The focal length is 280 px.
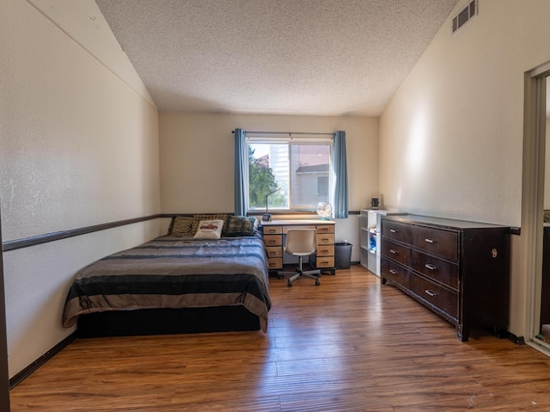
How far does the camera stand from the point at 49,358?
209 cm

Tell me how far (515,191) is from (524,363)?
1.23 m

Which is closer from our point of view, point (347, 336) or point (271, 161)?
point (347, 336)

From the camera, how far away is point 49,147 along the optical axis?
6.92 ft

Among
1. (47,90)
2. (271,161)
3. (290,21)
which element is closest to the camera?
(47,90)

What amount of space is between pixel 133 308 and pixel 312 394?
61.7 inches

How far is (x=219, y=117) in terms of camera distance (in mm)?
4461

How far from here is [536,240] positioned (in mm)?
2045

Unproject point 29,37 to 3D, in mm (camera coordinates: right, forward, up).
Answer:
(-1616, 1925, 1116)

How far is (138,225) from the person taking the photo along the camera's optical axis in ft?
11.9

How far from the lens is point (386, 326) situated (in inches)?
96.6

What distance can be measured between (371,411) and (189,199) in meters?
3.73

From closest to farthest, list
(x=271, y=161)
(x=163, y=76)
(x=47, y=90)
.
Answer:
(x=47, y=90)
(x=163, y=76)
(x=271, y=161)

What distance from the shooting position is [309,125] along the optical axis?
4567 millimetres

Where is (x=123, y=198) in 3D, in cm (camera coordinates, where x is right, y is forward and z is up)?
(-170, 325, 8)

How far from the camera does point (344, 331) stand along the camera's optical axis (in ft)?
7.82

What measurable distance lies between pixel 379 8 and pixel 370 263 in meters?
3.23

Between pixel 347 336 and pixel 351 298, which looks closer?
pixel 347 336

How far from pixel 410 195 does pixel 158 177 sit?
3.67m

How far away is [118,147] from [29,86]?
4.03ft

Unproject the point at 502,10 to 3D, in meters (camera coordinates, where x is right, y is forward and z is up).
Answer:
(1.85, 2.21, 1.60)

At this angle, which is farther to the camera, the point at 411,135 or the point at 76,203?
the point at 411,135

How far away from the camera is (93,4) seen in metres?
2.62
